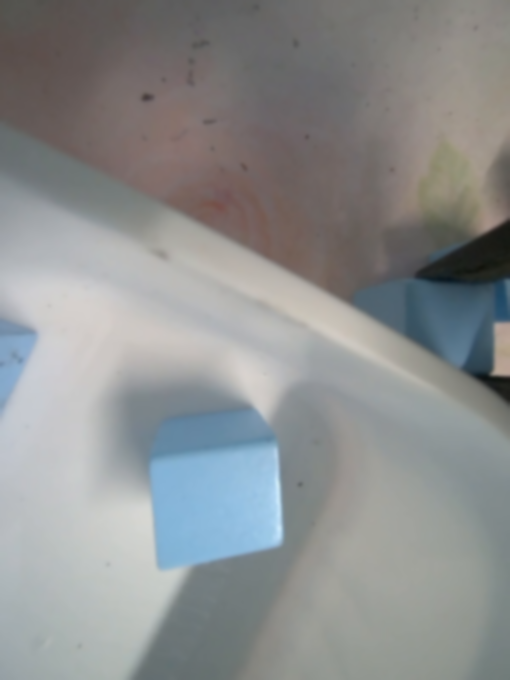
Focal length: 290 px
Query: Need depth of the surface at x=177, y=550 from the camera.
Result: The surface at x=177, y=550 sits about 7.3 cm away.
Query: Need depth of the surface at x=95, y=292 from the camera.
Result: The surface at x=95, y=292 sits about 9.2 cm away.
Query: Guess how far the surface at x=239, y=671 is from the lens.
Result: Looks like 10.3 cm.
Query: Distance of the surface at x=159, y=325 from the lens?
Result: Approximately 9.6 cm.
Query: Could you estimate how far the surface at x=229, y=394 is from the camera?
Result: 10.0 cm from the camera.
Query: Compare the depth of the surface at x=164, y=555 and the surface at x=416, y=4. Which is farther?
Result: the surface at x=416, y=4
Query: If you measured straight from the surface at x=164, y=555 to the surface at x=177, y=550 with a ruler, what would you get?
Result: About 0.3 cm.
